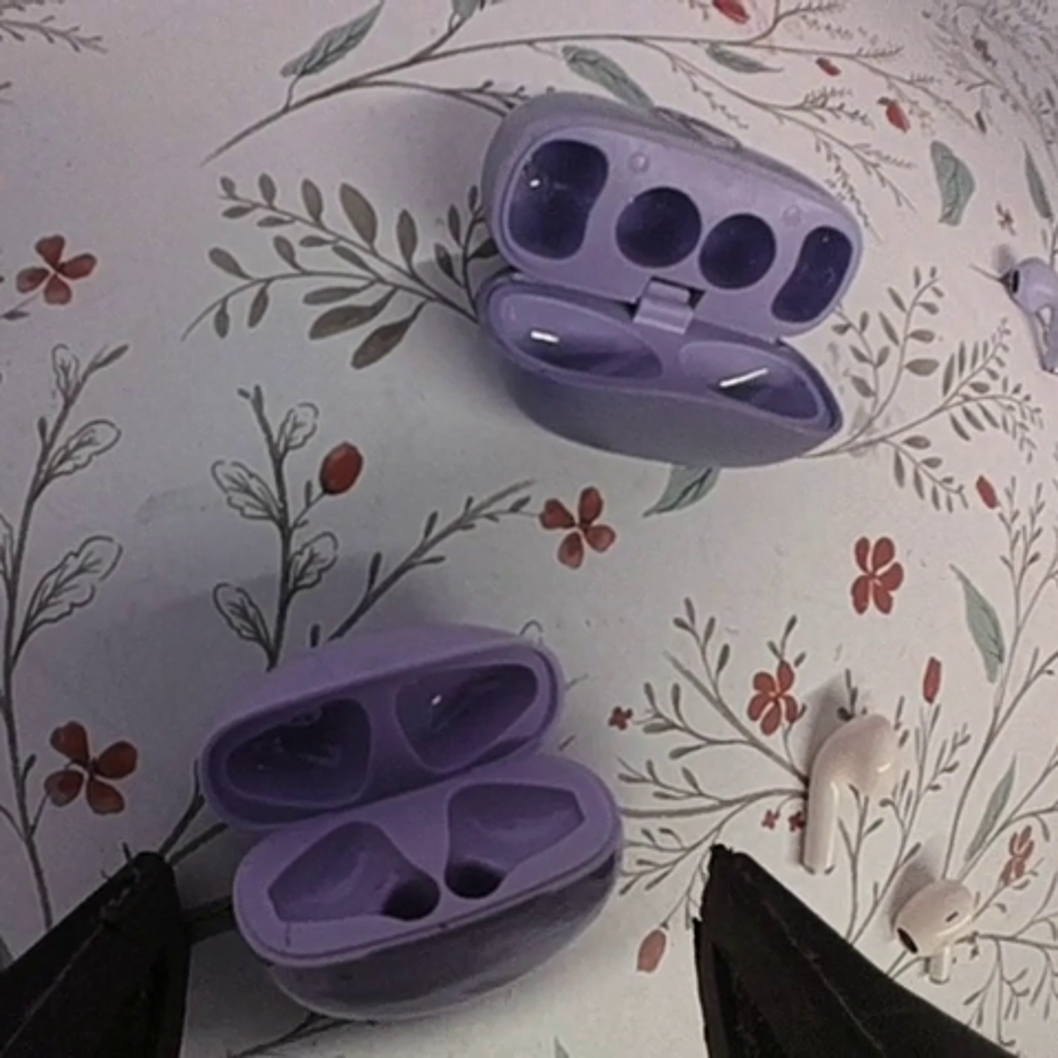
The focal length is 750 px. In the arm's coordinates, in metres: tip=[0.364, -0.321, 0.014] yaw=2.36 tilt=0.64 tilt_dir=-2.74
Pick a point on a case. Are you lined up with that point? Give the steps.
Case: pixel (433, 854)
Going straight down, the gripper lands at: (441, 899)
Error right in the image ≈ -0.004 m
Error up in the image ≈ 0.011 m
Image right, in the arm's axes = (cos(yaw), sin(yaw)) = (cos(2.36), sin(2.36)) = (-0.710, 0.704)
Image up, in the arm's axes = (-sin(yaw), cos(yaw)) = (-0.704, -0.710)
Move = error right * image right + error up * image up = -0.004 * (-0.710, 0.704) + 0.011 * (-0.704, -0.710) = (-0.005, -0.011) m
Goal = tip + move = (0.364, -0.321) + (-0.005, -0.011) = (0.359, -0.332) m
Distance to move = sqrt((-0.005)^2 + (-0.011)^2) = 0.012 m
Lined up (within 0.02 m)? 0.012 < 0.02, so yes
